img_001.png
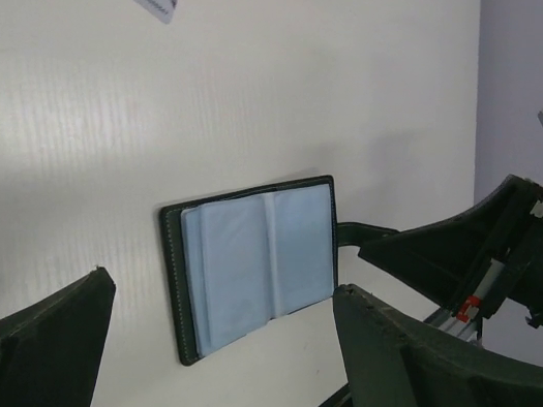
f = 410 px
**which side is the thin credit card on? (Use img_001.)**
Left

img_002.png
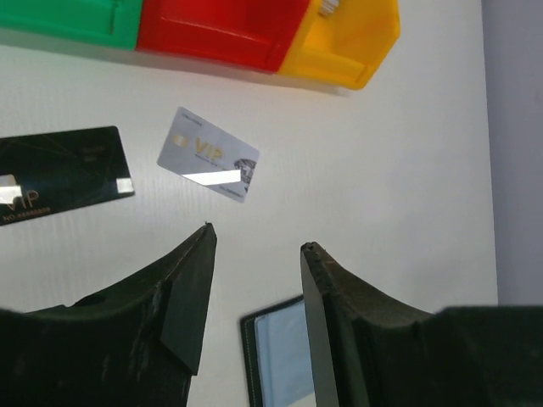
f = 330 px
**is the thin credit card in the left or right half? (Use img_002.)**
Left

